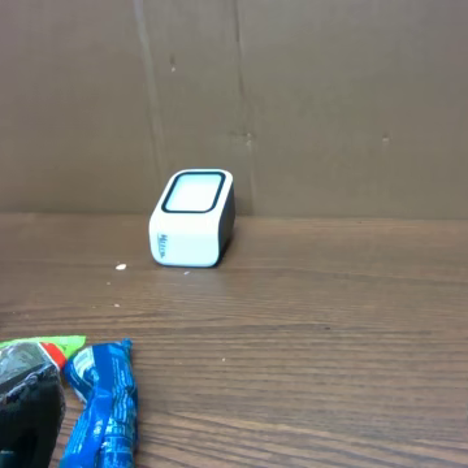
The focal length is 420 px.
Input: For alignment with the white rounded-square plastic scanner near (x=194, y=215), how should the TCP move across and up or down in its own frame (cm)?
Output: left: 8.9 centimetres, then down: 12.6 centimetres
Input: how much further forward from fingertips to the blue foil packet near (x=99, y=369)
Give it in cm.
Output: roughly 16.4 centimetres
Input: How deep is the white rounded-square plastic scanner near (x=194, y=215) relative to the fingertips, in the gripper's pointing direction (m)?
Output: roughly 0.410 metres
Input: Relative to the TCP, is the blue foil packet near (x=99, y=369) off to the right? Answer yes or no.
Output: no
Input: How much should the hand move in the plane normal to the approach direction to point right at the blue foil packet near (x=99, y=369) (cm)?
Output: left: 12.1 centimetres, then down: 14.7 centimetres
